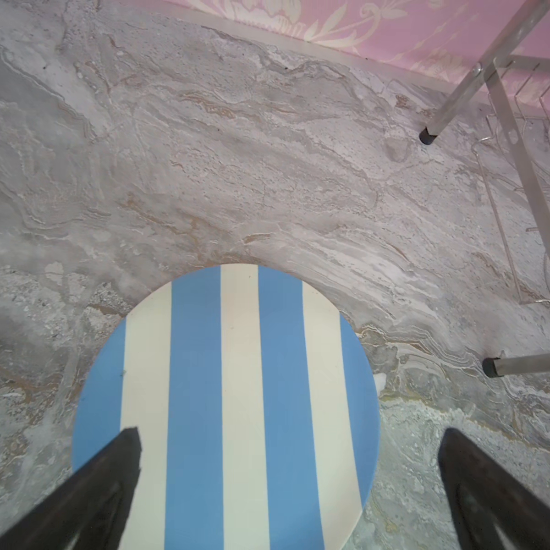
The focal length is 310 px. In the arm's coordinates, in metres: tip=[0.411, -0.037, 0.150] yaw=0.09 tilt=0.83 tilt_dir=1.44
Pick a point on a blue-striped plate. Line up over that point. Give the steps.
Blue-striped plate: pixel (233, 369)
Going straight down, the gripper lands at: (242, 413)
Gap right in the picture ≈ -0.008 m
Gap up in the picture ≈ 0.028 m
Picture right, in the arm's axes = (cos(yaw), sin(yaw)) = (cos(0.09), sin(0.09)) = (0.996, 0.090)
Picture up, in the arm's axes = (-sin(yaw), cos(yaw)) = (-0.090, 0.996)
Move = gap right * picture right + gap up * picture up = -0.008 * (0.996, 0.090) + 0.028 * (-0.090, 0.996) = (-0.010, 0.027) m
Goal = tip + move = (0.411, -0.037) + (-0.010, 0.027) = (0.401, -0.010) m
Length of the move = sqrt((-0.010)^2 + 0.027^2) = 0.029 m
Lined up to begin with (within 0.02 m)? 0.029 >= 0.02, so no
